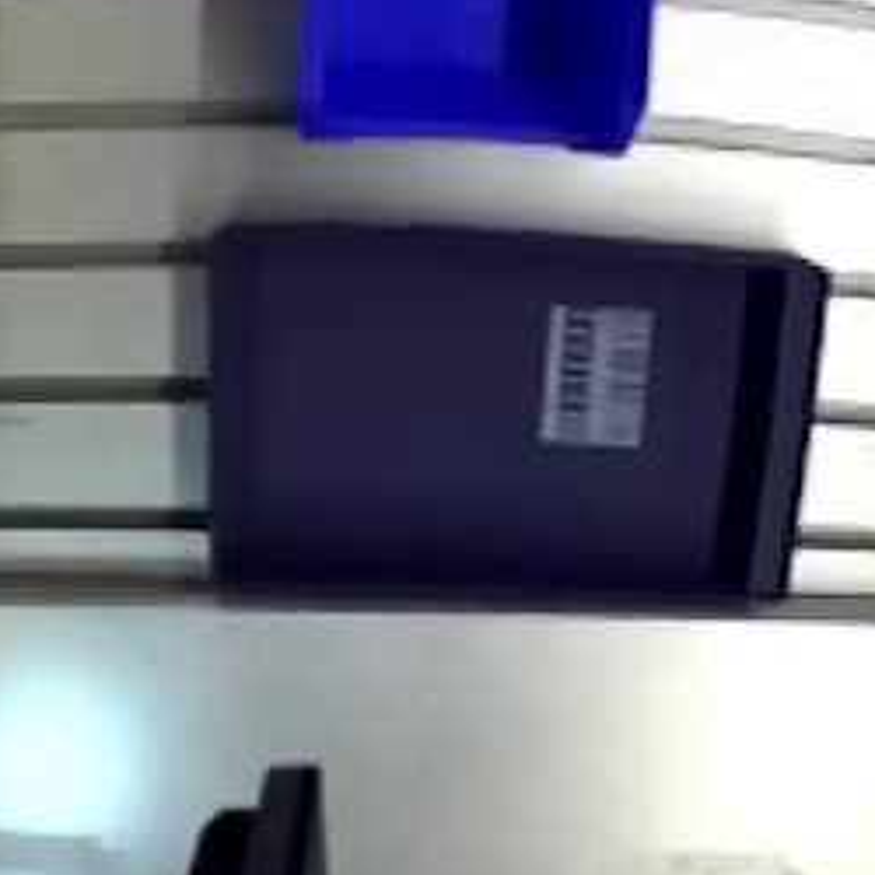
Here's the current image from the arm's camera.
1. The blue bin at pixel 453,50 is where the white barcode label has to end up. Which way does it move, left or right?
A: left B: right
A: left
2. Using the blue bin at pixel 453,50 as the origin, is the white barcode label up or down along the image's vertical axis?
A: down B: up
A: down
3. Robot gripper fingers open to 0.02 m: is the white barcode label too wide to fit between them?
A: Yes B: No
A: Yes
